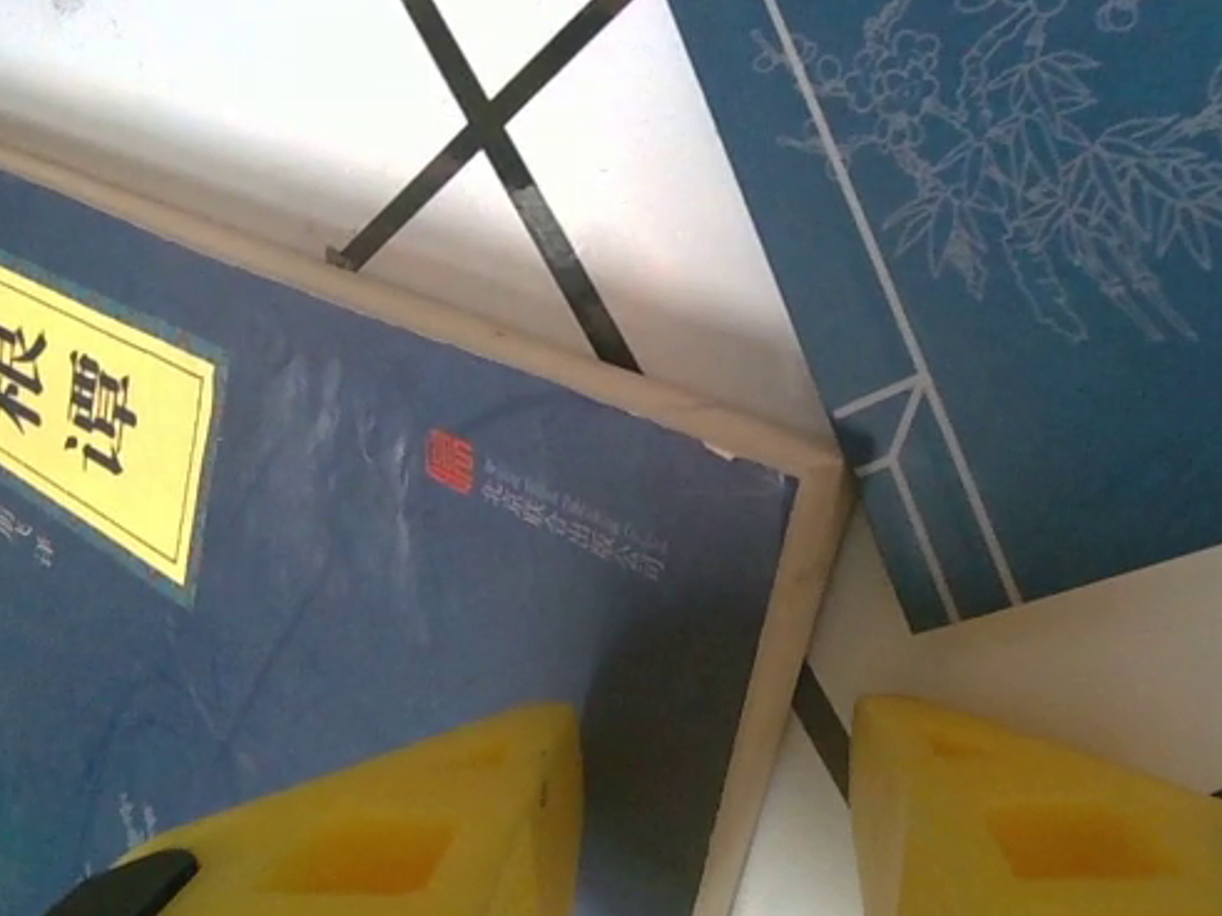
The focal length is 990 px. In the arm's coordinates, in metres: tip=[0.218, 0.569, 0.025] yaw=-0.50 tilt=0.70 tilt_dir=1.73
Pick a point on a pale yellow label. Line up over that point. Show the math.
Pale yellow label: pixel (93, 409)
Going straight down, the gripper lands at: (715, 751)
Gap right in the image ≈ -0.094 m
Gap up in the image ≈ 0.036 m
Image right, in the arm's axes = (cos(yaw), sin(yaw)) = (cos(-0.50), sin(-0.50)) = (0.878, -0.479)
Image up, in the arm's axes = (-sin(yaw), cos(yaw)) = (0.479, 0.878)
Move = gap right · image right + gap up · image up = -0.094 · (0.878, -0.479) + 0.036 · (0.479, 0.878) = (-0.065, 0.077) m
Goal = tip + move = (0.218, 0.569) + (-0.065, 0.077) = (0.153, 0.646) m
Distance to move = √((-0.065)² + 0.077²) = 0.101 m
Lined up before the move (within 0.02 m)? 0.101 ≥ 0.02, so no
